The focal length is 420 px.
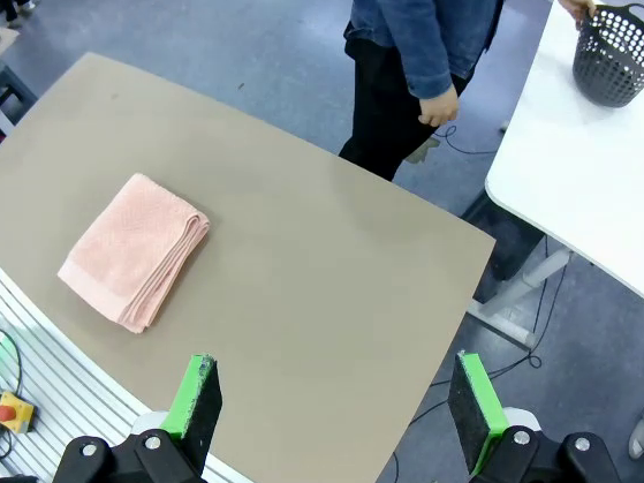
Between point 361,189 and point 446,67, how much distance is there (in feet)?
0.972

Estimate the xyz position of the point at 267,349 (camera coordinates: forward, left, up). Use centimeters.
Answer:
(68.2, 9.1, -18.2)

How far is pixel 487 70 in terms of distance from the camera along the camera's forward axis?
2.154 meters

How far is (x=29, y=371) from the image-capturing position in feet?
2.567

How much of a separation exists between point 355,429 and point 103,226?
0.576 metres

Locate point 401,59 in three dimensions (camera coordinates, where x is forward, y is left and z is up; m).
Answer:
(0.810, -0.167, 0.384)

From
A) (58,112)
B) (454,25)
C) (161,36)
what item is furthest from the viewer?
(161,36)

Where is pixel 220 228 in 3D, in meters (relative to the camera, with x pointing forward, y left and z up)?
(0.770, 0.191, 0.025)

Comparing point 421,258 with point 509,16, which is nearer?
point 421,258

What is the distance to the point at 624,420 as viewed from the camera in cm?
142.8

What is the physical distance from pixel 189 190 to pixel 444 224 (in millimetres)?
506

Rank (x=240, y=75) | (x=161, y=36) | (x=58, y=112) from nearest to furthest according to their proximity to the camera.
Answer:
1. (x=58, y=112)
2. (x=240, y=75)
3. (x=161, y=36)

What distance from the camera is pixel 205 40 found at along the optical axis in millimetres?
2239

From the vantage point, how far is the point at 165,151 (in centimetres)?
84.2

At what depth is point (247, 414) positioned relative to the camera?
0.637 meters

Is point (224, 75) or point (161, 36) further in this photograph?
point (161, 36)

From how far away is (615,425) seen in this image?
4.667ft

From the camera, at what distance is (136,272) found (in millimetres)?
672

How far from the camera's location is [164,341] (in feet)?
2.245

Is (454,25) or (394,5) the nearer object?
(394,5)

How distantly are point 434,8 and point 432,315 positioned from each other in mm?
559

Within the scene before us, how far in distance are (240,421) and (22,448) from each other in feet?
1.998

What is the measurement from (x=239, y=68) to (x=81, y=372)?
182.7 cm
